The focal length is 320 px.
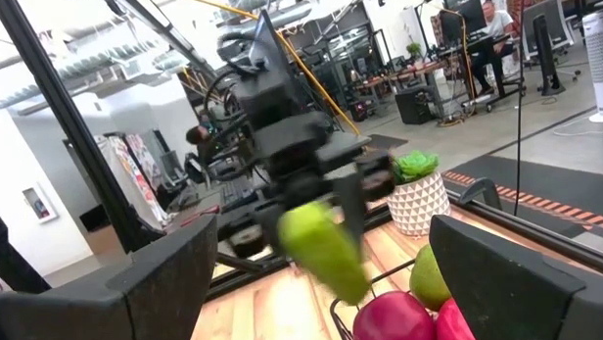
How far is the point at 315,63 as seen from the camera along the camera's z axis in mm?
5482

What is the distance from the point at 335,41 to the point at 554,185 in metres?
4.21

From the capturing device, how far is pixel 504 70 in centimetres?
427.7

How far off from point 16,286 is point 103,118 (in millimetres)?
5196

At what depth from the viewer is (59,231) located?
448.7cm

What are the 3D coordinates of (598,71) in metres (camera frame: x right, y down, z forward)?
(2.447, -0.814, 2.640)

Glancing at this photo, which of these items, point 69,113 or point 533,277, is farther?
point 69,113

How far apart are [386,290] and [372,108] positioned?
551.3cm

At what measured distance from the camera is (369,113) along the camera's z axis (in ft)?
19.14

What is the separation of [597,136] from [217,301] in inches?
123.55

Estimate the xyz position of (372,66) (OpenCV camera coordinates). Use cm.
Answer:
(122.4, -179.2, 552.7)

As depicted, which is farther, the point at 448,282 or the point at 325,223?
the point at 325,223

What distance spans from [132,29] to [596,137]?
192.94 inches

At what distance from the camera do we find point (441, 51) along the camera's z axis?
166.59 inches

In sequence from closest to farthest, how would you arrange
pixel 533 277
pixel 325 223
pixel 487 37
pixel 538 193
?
pixel 533 277 → pixel 325 223 → pixel 538 193 → pixel 487 37

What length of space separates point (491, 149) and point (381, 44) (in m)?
3.09

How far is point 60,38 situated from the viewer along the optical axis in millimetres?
3746

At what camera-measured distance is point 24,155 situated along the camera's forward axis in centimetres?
431.5

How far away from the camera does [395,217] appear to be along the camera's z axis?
0.73 meters

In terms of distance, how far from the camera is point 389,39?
17.456ft

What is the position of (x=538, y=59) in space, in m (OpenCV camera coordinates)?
(2.788, -1.299, 3.748)

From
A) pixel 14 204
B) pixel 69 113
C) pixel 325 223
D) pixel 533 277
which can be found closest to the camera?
pixel 533 277

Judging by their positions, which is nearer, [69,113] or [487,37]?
[69,113]
